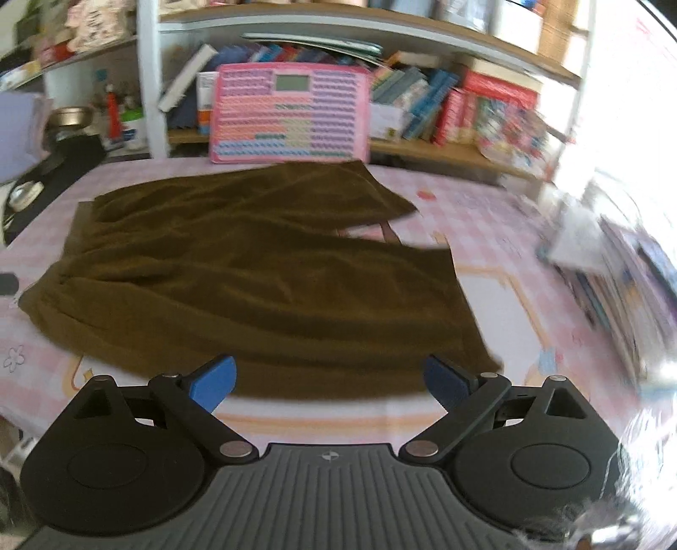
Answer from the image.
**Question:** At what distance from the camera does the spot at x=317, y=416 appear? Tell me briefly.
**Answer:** Roughly 0.233 metres.

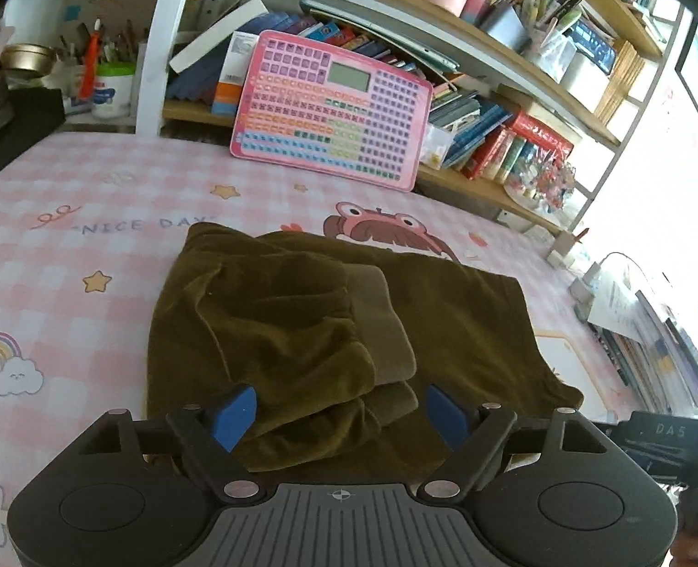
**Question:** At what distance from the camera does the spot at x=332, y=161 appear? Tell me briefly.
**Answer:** Roughly 0.516 metres.

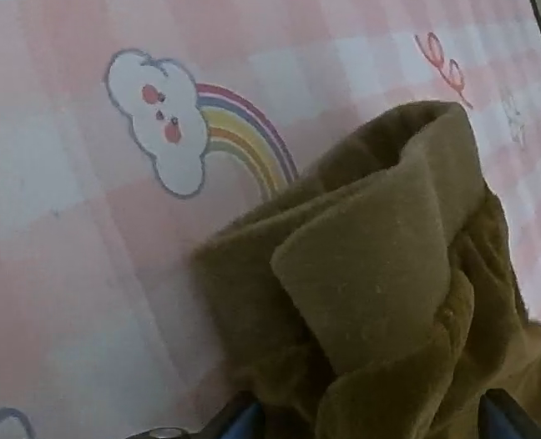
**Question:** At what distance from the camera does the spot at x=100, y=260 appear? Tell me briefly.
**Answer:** Roughly 0.142 metres.

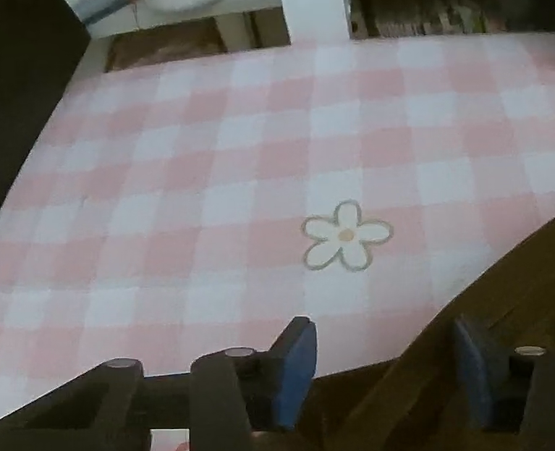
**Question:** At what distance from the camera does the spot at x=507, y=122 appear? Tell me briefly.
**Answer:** Roughly 0.256 metres.

